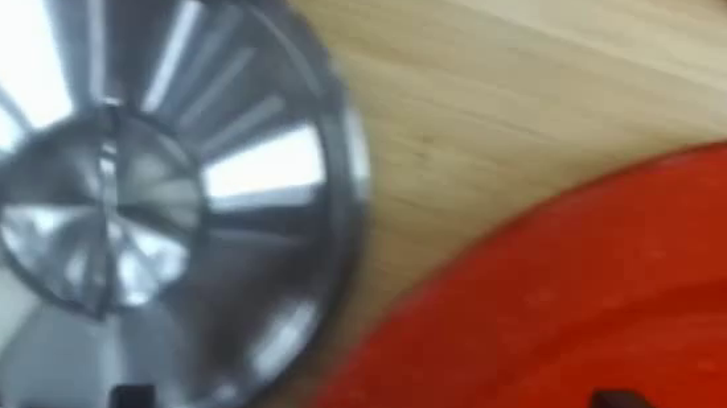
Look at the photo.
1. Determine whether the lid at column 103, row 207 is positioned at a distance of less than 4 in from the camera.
No
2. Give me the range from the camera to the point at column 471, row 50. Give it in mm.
Roughly 232 mm.
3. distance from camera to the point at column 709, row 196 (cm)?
The point at column 709, row 196 sits about 23.1 cm away.
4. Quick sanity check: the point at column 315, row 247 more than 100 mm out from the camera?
Yes
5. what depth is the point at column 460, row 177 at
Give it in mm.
The point at column 460, row 177 sits about 237 mm away.
